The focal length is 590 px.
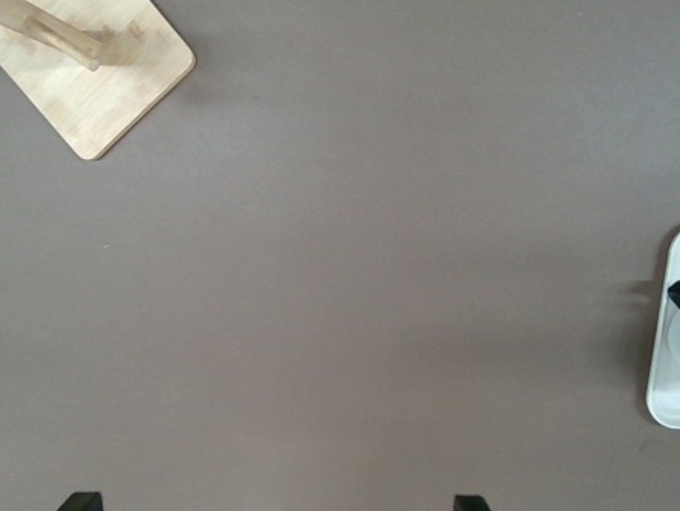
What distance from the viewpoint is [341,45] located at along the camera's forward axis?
60.9 cm

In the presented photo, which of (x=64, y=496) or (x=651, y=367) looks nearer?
(x=651, y=367)

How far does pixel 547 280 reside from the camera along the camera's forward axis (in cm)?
62.7

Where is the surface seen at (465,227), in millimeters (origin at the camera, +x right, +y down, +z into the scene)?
(129, -28, 624)

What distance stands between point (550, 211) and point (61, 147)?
51.8cm

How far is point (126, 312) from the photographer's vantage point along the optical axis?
25.48 inches

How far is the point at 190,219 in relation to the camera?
0.633 m

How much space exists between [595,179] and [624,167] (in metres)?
0.030

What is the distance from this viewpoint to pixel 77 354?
25.77 inches

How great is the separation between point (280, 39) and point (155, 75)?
13.2 cm

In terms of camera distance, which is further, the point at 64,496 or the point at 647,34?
the point at 64,496

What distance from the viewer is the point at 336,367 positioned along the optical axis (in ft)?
2.118

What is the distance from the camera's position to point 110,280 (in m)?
0.644

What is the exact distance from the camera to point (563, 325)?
632 mm

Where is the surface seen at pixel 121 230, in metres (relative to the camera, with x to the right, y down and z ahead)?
(-0.237, -0.027, 0.637)

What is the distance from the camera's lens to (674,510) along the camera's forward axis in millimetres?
649

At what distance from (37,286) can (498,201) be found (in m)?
0.510

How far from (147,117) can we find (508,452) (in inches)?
20.92

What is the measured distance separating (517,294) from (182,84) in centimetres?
41.1

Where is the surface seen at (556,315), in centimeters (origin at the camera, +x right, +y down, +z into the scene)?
(22.9, 6.4, 63.1)

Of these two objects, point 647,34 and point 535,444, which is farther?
point 535,444
